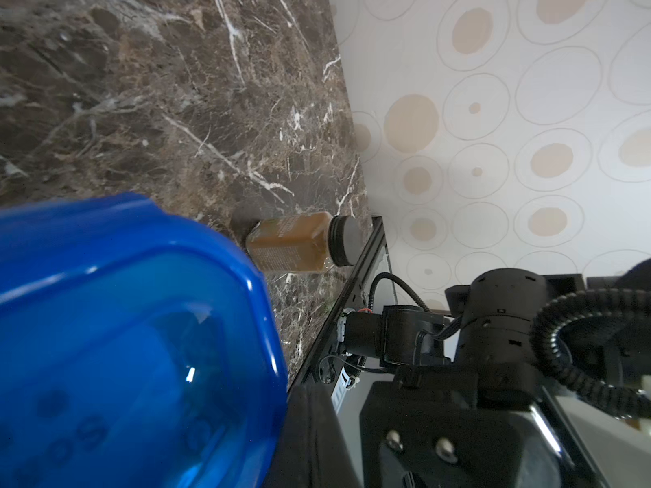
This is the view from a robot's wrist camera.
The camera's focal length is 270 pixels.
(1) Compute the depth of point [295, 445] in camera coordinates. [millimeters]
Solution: roughly 66 millimeters
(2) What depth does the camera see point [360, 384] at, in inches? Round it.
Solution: roughly 20 inches
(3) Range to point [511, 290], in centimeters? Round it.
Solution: roughly 19 centimeters
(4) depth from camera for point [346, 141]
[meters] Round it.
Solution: roughly 0.51 meters
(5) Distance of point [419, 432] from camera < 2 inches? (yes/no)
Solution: no
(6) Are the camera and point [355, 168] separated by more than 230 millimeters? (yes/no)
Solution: yes
